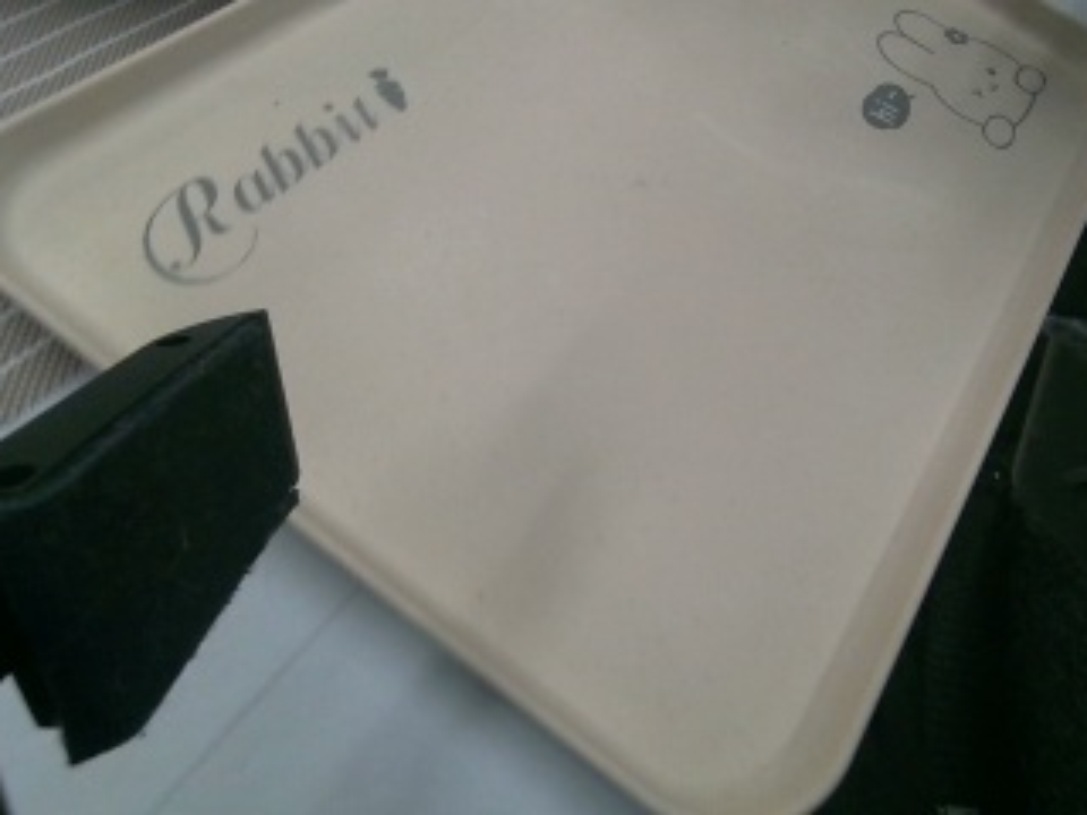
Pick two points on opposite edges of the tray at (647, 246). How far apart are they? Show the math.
True size ≈ 27.7 cm
Edge pixels: (96, 78), (976, 463)
Apparent size = √((976 − 96)² + (463 − 78)²) = 961 px
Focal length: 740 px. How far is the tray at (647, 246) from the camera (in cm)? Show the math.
Depth = focal length × true size ÷ apparent size = 740 × 27.7 ÷ 961 = 21.3 cm
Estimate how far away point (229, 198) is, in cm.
21.1
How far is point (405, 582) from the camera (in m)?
0.17
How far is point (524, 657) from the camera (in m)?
0.17
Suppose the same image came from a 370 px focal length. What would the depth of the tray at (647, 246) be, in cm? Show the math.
Depth = focal length × true size ÷ apparent size = 370 × 27.7 ÷ 961 = 10.7 cm
